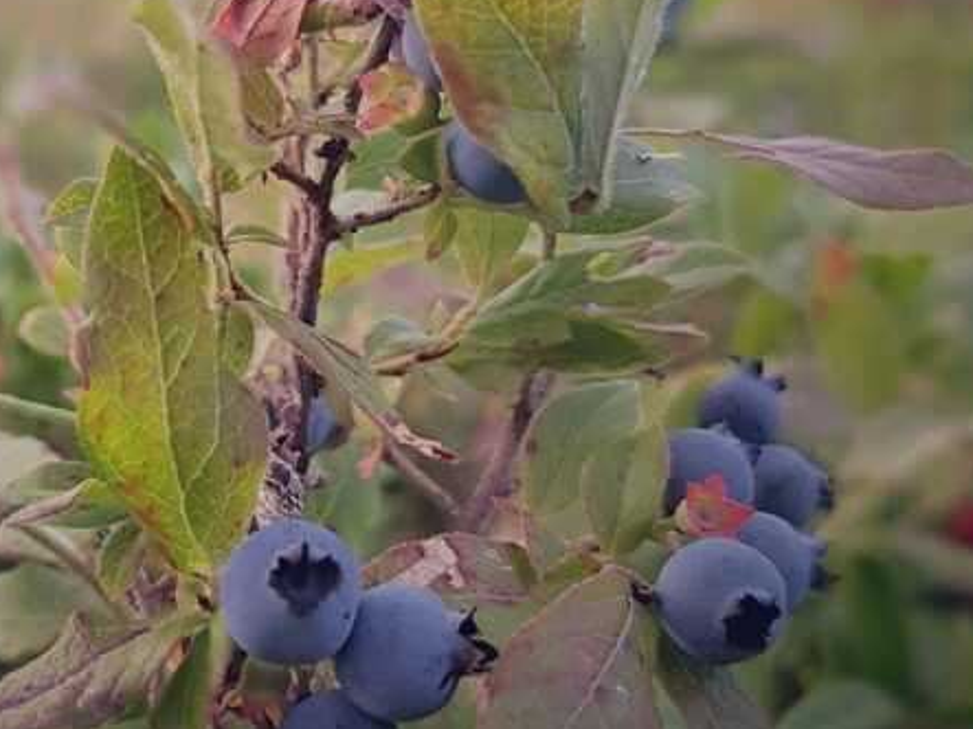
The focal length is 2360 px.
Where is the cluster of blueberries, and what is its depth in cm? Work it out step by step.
Position in the image: (767, 543)
Edges: (730, 662), (756, 361)
Apparent size = √((756 - 730)² + (662 - 361)²) = 302 px
True size ≈ 2.0 cm
Depth = focal length × true size / apparent size = 2360 × 2.0 / 302 = 15.6 cm
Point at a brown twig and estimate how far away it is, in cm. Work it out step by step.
Position in the image: (321, 233)
Edges: (299, 470), (383, 18)
Apparent size = √((383 - 299)² + (470 - 18)²) = 460 px
True size ≈ 3.2 cm
Depth = focal length × true size / apparent size = 2360 × 3.2 / 460 = 16.4 cm
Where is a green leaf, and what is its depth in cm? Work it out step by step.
Position in the image: (163, 376)
Edges: (115, 152), (207, 569)
Apparent size = √((207 - 115)² + (569 - 152)²) = 427 px
True size ≈ 2.8 cm
Depth = focal length × true size / apparent size = 2360 × 2.8 / 427 = 15.5 cm
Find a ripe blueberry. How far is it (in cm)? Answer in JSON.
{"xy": [407, 653], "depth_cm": 14.7}
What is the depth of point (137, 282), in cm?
15.3
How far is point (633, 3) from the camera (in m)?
0.144
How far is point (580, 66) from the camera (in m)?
0.150
